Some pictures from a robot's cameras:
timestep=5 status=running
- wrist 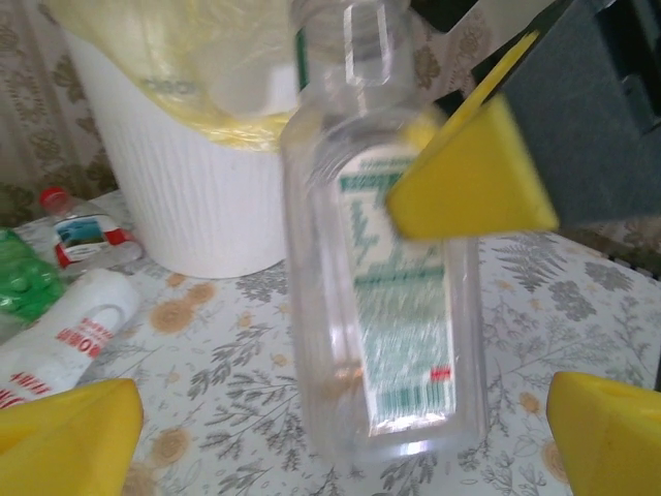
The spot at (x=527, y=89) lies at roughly 9.1 cm from the camera.
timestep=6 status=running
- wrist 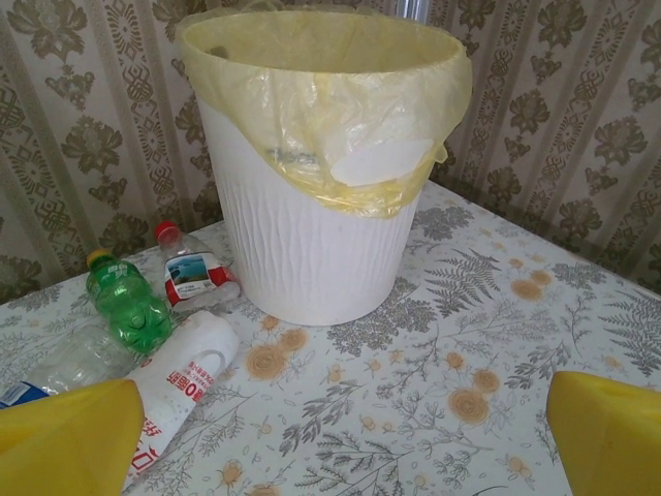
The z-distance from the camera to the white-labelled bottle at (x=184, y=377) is 38.0 cm.
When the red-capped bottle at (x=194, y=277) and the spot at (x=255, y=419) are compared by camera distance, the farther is the red-capped bottle at (x=194, y=277).
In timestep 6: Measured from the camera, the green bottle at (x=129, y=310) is 42.2 cm away.
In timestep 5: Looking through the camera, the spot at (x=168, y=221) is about 42.1 cm away.
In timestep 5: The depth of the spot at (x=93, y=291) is 37.8 cm.
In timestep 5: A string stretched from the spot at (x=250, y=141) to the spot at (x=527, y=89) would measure 30.2 cm.
